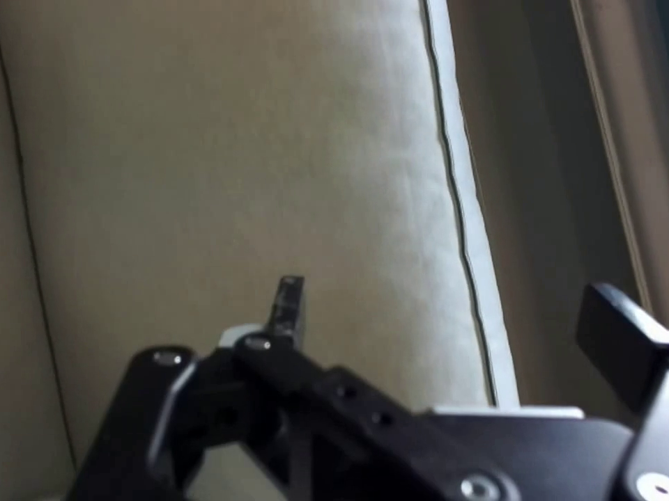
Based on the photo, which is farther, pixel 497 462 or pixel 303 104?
pixel 303 104

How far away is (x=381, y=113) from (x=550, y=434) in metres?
0.398

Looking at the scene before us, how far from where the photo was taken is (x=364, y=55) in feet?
1.491

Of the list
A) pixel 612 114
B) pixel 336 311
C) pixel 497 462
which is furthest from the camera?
pixel 612 114

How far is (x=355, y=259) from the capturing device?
0.440 meters

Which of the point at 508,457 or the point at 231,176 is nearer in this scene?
the point at 508,457

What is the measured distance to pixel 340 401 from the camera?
8.9 centimetres

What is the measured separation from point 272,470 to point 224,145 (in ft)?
1.206

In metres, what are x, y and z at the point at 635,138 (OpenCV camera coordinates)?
(0.394, -0.147, 0.668)

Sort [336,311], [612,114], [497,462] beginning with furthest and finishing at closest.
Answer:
[612,114], [336,311], [497,462]

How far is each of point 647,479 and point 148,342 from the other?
0.460m

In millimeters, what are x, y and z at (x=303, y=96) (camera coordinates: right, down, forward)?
(-27, -133, 442)

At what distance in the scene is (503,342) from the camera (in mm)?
505

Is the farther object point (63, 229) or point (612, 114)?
point (612, 114)

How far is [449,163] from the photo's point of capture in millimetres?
486

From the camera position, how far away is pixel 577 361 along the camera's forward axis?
756 millimetres

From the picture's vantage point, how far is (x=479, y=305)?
478mm

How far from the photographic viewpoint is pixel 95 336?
49.6cm

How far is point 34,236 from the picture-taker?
0.533m

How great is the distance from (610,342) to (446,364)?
322mm

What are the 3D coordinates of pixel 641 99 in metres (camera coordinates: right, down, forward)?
(0.395, -0.195, 0.657)

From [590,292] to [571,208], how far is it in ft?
2.114

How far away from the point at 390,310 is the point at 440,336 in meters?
0.052
